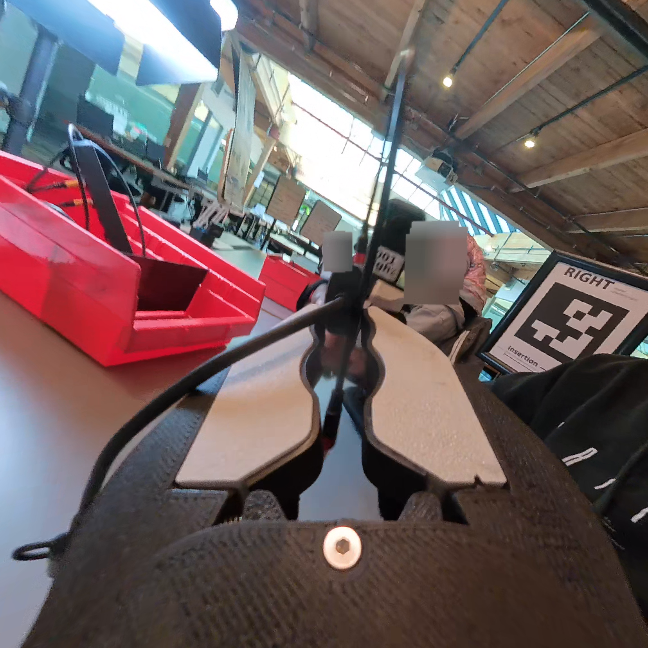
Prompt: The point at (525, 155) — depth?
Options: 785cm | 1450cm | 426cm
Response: 426cm

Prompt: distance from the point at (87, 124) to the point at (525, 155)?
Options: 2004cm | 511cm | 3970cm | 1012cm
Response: 511cm

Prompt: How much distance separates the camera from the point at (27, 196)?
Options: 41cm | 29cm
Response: 29cm

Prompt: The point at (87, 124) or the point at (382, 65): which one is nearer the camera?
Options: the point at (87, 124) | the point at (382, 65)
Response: the point at (87, 124)

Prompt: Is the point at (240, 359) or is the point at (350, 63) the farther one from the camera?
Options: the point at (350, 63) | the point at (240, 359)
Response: the point at (350, 63)

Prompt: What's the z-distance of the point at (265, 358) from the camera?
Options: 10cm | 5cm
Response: 10cm

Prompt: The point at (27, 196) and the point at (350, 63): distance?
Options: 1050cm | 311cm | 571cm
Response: 571cm

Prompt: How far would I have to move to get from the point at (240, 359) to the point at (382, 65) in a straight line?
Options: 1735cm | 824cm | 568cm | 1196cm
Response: 568cm

